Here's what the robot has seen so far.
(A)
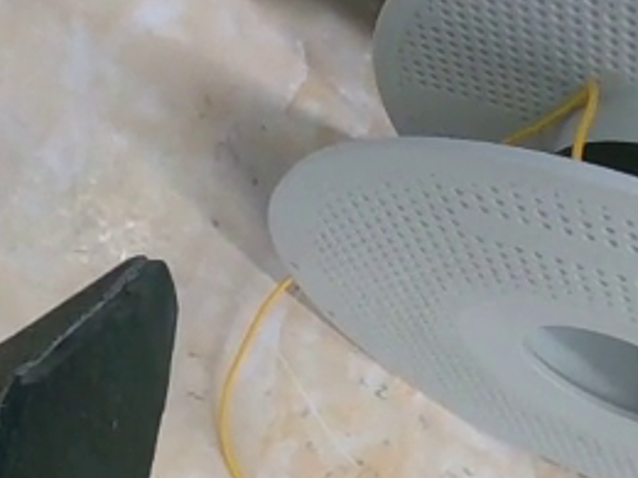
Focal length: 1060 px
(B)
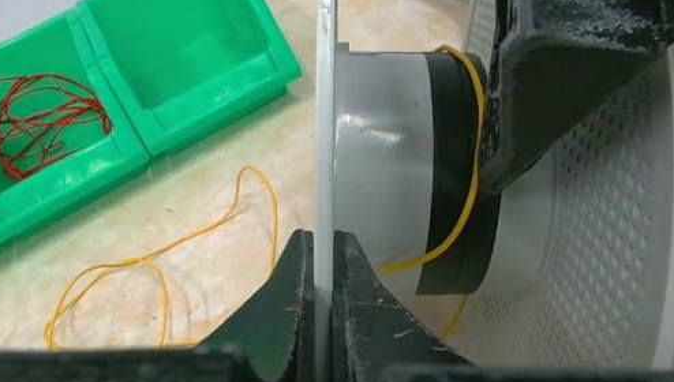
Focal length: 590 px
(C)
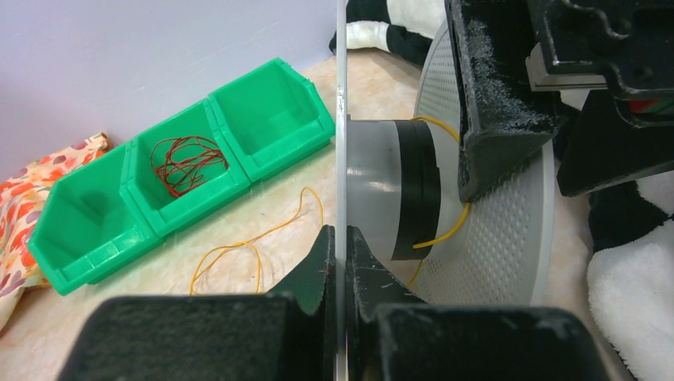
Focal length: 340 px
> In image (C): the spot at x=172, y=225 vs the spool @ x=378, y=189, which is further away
the spot at x=172, y=225
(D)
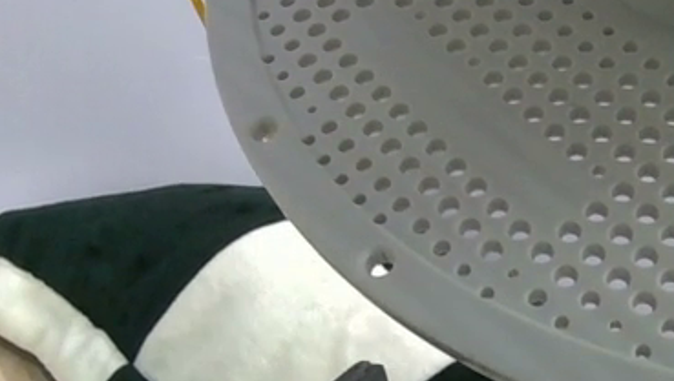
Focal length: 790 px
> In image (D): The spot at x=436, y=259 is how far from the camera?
approximately 100 millimeters
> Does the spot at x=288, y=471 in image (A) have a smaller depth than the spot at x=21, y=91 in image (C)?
yes
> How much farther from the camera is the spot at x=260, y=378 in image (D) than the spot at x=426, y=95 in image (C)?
228 millimeters
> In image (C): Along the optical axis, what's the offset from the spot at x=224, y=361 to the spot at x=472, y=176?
approximately 88 millimeters
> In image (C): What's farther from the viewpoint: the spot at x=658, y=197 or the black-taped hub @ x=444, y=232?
the spot at x=658, y=197
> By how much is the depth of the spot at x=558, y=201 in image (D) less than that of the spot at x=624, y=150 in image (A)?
153 millimeters
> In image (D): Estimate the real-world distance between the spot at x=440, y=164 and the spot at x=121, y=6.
approximately 516 millimeters
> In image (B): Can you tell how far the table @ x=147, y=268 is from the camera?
approximately 366 millimeters
